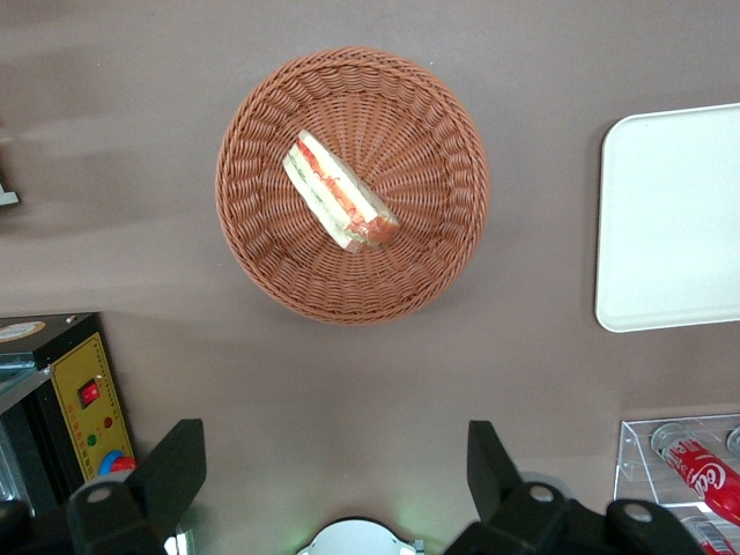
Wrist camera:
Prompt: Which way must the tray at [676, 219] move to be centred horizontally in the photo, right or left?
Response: left

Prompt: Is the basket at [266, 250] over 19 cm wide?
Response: yes

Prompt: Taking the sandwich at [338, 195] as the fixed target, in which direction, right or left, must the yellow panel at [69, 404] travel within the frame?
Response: right

